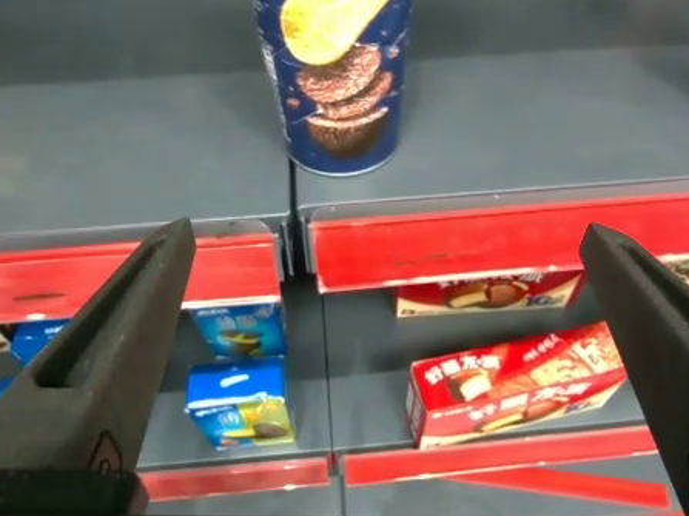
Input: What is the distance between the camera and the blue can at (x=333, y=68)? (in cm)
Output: Depth: 22.6 cm.
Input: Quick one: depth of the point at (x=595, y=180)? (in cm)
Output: 26.7 cm or so.
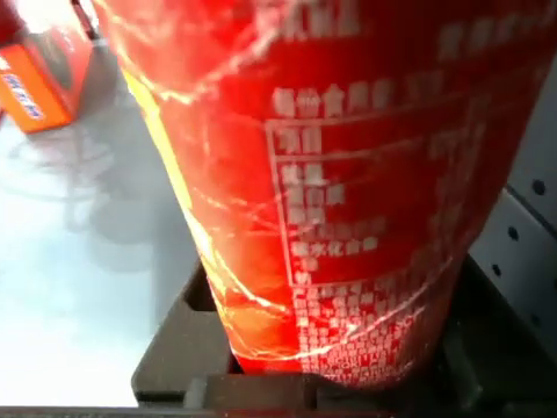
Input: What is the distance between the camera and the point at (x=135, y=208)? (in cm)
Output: Depth: 24.7 cm.
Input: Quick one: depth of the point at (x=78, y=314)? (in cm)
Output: 20.0 cm or so.
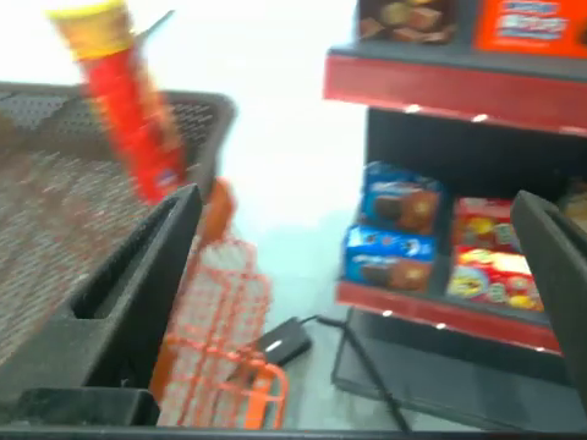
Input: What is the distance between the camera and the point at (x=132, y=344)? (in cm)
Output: Depth: 8.7 cm.
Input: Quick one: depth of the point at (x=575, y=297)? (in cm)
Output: 8.7 cm or so.
